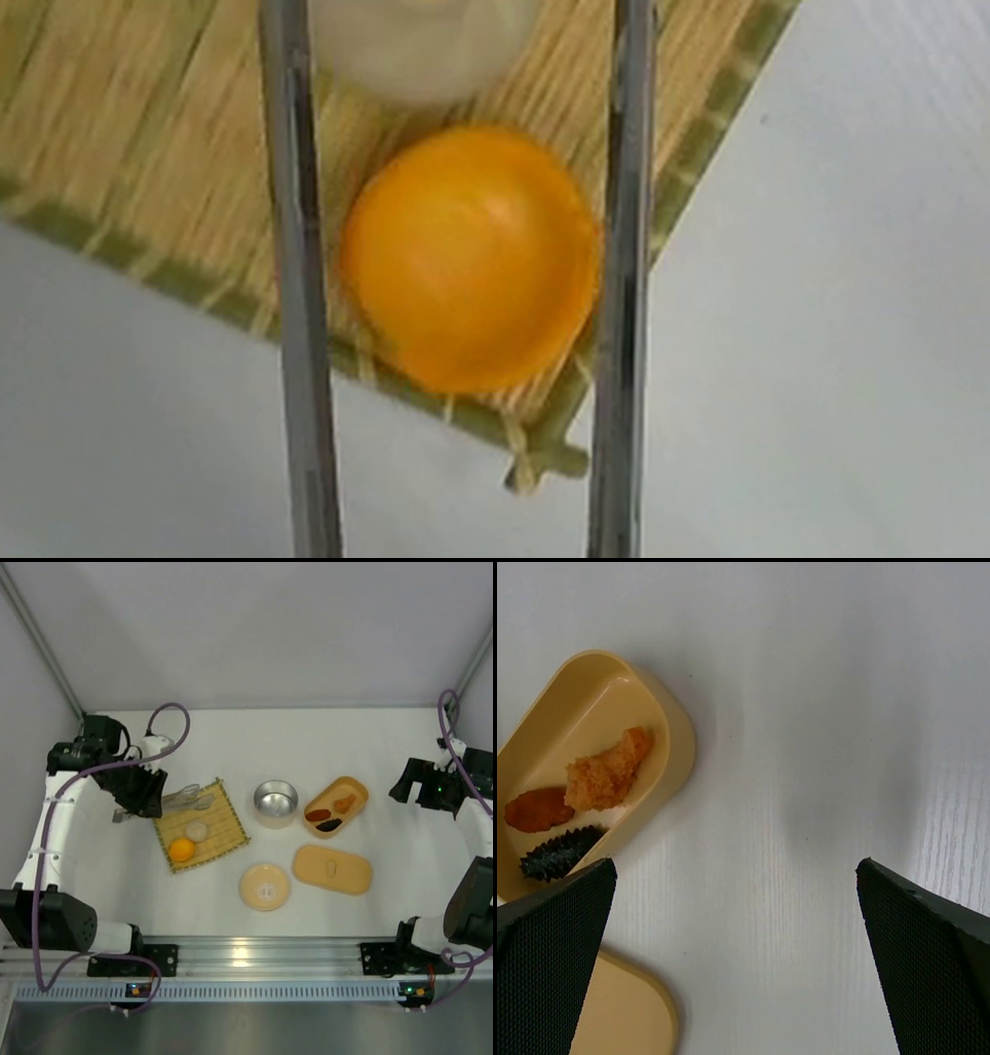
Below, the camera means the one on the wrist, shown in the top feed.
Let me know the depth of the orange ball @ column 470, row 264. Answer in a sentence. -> Measured from the camera, the orange ball @ column 470, row 264 is 30.8 centimeters away.
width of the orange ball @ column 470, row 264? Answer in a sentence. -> The breadth of the orange ball @ column 470, row 264 is about 6.1 centimeters.
